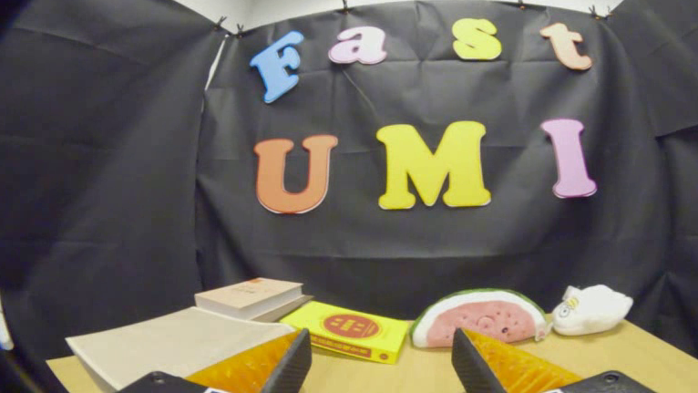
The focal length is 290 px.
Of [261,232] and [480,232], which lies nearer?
[480,232]

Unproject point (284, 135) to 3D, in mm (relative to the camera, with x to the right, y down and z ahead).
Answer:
(-247, -261, 1069)

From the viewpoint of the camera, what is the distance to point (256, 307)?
62.7cm

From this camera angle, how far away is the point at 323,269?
94.5 cm

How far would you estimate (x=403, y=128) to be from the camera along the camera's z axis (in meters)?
0.932

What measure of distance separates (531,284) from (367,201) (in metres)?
0.617

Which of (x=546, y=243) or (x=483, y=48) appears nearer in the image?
(x=546, y=243)

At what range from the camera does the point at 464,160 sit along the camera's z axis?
864 mm

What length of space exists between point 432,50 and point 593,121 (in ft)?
2.148

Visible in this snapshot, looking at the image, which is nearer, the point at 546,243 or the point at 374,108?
the point at 546,243

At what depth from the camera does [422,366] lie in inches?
18.05

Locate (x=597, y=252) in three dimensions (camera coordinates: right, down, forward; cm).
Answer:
(80.5, 21.2, 69.0)

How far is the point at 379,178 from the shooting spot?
37.01 inches

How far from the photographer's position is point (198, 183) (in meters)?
1.109

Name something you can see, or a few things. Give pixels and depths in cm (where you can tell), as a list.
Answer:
- storage box [179, 343]
- watermelon-slice plush [480, 318]: 51.2 cm
- small white plush toy [591, 309]: 41.6 cm
- yellow box [348, 331]: 55.8 cm

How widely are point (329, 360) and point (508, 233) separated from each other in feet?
2.123

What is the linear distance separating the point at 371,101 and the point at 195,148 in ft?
2.491

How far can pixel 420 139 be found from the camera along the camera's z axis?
0.912 meters
